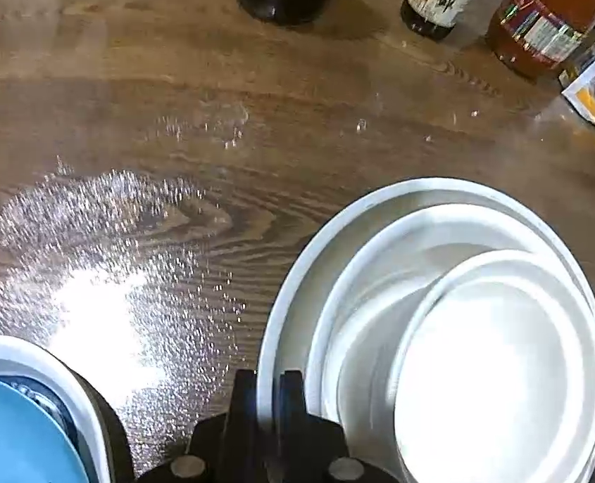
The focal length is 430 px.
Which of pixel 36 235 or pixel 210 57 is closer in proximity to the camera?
pixel 36 235

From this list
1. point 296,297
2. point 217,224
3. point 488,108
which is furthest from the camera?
point 488,108

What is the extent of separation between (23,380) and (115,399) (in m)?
0.038

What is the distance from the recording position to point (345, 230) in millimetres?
132

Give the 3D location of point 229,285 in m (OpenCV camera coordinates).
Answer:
(-0.028, 0.018, 0.179)

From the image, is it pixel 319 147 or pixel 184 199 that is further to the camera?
pixel 319 147

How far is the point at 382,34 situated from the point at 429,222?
0.219 meters

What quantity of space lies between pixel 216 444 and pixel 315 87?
209mm

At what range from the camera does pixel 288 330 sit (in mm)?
122

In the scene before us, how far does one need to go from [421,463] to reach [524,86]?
13.03 inches

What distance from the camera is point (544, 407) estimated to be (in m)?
0.123

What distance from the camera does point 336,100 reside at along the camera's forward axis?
0.796ft

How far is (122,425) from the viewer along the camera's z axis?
0.471 ft

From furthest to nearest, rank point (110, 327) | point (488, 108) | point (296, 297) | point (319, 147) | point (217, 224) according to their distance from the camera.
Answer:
point (488, 108) > point (319, 147) > point (217, 224) > point (110, 327) > point (296, 297)

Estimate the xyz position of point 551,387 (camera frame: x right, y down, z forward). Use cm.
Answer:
(9.0, 4.9, 12.6)

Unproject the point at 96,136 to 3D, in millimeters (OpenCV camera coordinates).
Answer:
(-97, -53, 191)

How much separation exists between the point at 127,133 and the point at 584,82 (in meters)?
0.382

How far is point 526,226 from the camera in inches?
5.52

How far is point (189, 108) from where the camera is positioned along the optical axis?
212 mm

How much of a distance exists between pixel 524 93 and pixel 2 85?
38.1 centimetres

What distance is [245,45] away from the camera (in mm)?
244

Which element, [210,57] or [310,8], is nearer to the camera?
[210,57]

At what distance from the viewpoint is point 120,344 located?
0.156 metres
